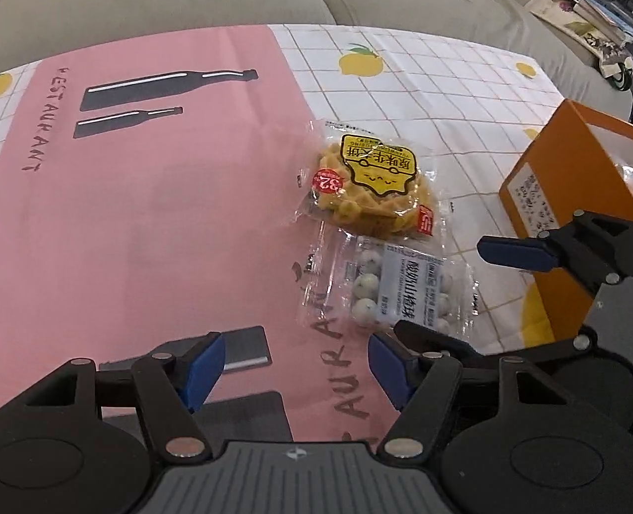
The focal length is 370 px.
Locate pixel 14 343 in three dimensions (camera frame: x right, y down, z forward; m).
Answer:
(-0.191, 0.056, 0.173)

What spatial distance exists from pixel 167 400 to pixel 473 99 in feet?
1.482

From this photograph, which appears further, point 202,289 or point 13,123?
point 13,123

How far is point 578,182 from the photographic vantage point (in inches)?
8.55

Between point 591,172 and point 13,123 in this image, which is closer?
point 591,172

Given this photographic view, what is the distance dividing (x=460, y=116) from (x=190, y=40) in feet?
1.056

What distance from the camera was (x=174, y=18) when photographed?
393mm

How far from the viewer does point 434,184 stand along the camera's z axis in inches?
11.84

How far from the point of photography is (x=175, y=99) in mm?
302

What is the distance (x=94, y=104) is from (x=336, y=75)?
25.0 cm

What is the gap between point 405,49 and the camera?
432mm

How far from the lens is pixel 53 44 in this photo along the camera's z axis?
0.341 metres

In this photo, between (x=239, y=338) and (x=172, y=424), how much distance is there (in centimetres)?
14.5

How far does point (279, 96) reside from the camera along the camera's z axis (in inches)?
12.82

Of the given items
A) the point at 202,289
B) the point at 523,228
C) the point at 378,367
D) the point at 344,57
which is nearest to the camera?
the point at 378,367

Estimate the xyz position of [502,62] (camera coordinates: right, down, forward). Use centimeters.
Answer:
(30.7, -31.3, 48.9)

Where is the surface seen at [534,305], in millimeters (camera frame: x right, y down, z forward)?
(175, 39, 260)

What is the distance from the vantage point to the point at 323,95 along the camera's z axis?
338 mm

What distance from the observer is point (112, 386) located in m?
0.083

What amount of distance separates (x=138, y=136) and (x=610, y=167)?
361 mm

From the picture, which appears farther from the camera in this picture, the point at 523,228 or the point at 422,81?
the point at 422,81

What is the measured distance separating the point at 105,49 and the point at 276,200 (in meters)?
0.313

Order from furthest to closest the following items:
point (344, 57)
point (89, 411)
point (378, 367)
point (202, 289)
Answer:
point (344, 57), point (202, 289), point (378, 367), point (89, 411)
